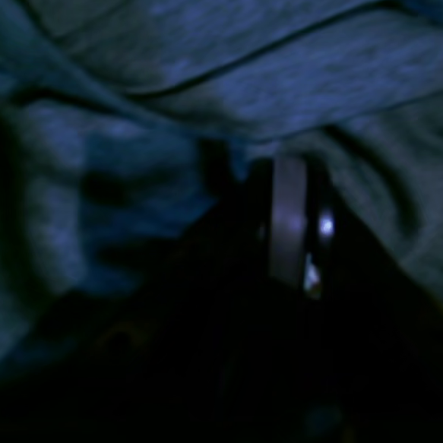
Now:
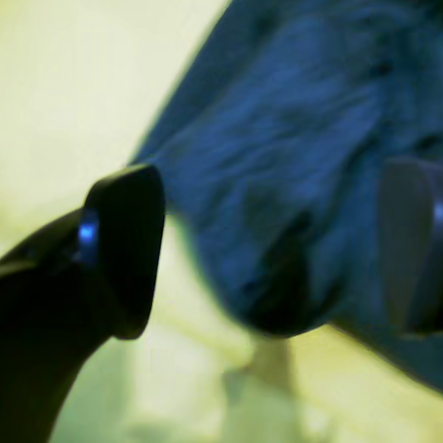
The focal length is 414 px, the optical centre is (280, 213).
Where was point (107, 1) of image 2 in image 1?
out of view
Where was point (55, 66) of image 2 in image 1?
out of view
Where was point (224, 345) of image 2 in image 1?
out of view
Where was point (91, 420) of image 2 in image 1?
out of view
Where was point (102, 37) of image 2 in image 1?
out of view
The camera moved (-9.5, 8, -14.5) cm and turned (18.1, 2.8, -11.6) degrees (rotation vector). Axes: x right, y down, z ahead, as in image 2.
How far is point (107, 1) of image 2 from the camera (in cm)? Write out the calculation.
In image 1: out of view, so can't triangulate
Depth by eye ≈ 19.2 cm
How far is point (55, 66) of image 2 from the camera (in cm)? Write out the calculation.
In image 1: out of view, so can't triangulate
Depth by eye ≈ 17.6 cm
